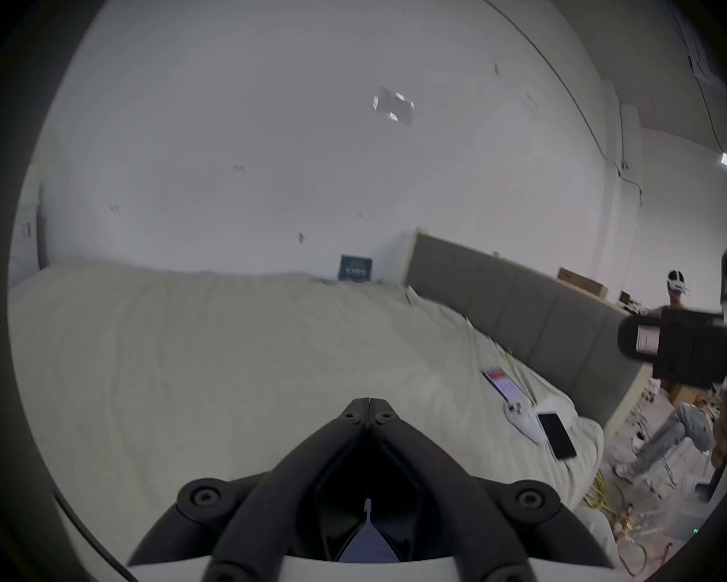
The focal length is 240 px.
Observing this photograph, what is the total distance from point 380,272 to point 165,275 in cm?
106.4

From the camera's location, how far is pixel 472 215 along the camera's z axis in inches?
56.44

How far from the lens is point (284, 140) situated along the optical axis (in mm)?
891

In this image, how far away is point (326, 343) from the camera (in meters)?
0.58

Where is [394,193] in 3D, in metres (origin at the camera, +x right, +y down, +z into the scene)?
(0.163, -0.517, 1.185)

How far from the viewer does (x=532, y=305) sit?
23.81 inches

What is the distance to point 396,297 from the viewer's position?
1.04 metres

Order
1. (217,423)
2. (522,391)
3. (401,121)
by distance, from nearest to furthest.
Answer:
(217,423) → (522,391) → (401,121)

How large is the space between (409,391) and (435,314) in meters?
0.48

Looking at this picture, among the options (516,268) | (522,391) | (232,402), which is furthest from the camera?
(516,268)

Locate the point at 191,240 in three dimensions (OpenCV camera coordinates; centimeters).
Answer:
(-78.2, -23.3, 88.0)

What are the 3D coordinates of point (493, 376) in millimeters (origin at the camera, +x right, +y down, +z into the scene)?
(362, 238, 566)

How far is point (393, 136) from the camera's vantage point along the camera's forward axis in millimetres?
1059

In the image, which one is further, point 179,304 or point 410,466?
point 179,304

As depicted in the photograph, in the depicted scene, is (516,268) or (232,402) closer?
(232,402)

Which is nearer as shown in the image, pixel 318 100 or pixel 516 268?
pixel 516 268

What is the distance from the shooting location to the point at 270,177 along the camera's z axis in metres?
0.93

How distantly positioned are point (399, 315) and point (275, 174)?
0.81m

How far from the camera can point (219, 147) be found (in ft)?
2.58

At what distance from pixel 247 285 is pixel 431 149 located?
118.2 centimetres

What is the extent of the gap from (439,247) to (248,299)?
2.716 feet

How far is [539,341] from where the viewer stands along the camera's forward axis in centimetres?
56.6

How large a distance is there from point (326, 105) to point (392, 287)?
3.175 feet
